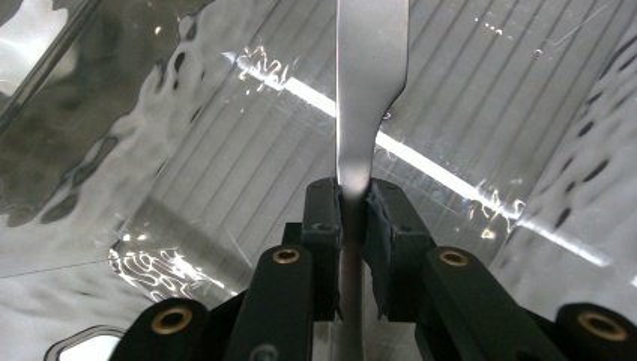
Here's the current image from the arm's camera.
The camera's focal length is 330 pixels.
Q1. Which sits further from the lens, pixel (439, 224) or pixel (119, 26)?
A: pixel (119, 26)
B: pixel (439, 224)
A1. B

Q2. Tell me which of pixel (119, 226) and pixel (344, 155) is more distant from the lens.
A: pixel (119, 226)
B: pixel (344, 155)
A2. A

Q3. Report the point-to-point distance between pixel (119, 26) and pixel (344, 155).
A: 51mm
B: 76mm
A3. B

